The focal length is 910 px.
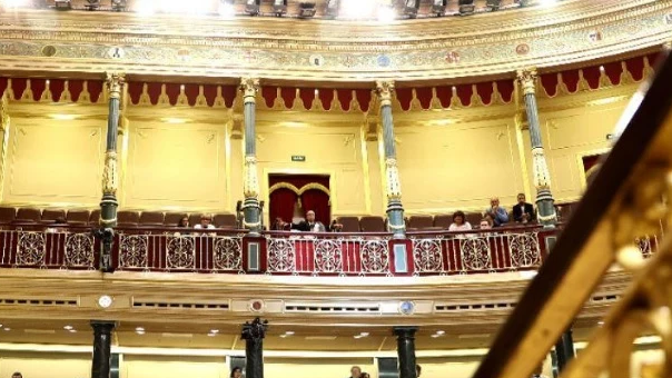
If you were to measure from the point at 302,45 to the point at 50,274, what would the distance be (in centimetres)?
558

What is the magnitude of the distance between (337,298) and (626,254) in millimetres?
12555

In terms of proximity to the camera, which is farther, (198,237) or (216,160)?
(216,160)

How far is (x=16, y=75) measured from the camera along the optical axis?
1440 cm

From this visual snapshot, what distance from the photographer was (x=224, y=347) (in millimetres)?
15188

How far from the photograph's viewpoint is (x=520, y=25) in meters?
15.2

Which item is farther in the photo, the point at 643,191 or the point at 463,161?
the point at 463,161

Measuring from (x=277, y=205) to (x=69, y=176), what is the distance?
3746 millimetres

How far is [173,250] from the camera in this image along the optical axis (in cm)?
1350

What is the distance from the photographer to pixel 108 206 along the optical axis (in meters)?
13.7

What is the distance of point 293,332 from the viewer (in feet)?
45.6

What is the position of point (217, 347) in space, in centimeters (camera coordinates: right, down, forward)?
(-200, 267, 1520)

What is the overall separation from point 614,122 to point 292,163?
5853 millimetres

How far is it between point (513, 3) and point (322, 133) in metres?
4.10

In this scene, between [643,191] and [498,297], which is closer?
[643,191]

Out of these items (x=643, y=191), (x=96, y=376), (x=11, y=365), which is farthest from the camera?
(x=11, y=365)

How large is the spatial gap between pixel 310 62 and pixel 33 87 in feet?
15.1

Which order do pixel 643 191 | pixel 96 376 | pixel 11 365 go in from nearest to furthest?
1. pixel 643 191
2. pixel 96 376
3. pixel 11 365

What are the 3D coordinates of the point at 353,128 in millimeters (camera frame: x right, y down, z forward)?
(313, -1125, 16996)

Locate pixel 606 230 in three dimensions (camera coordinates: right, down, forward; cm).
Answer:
(33, 5, 113)

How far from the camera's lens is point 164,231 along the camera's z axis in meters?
13.6

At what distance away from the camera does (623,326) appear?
3.76 feet

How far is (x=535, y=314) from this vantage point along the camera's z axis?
126 centimetres
